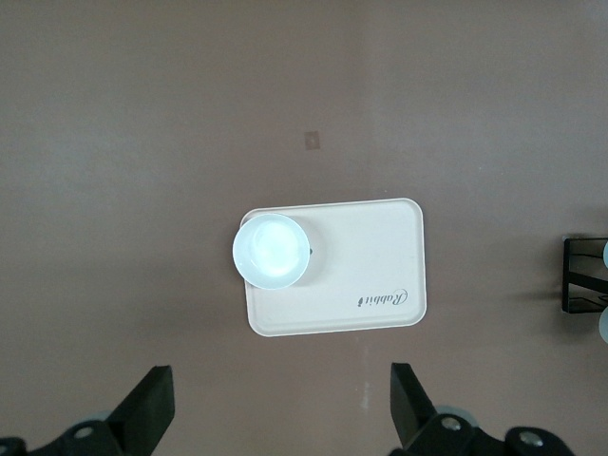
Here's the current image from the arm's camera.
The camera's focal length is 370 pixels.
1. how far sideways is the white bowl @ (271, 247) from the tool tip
left 4.9 centimeters
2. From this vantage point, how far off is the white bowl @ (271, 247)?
60.2 centimeters
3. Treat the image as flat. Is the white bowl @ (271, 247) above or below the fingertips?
above
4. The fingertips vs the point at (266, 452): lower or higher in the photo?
higher
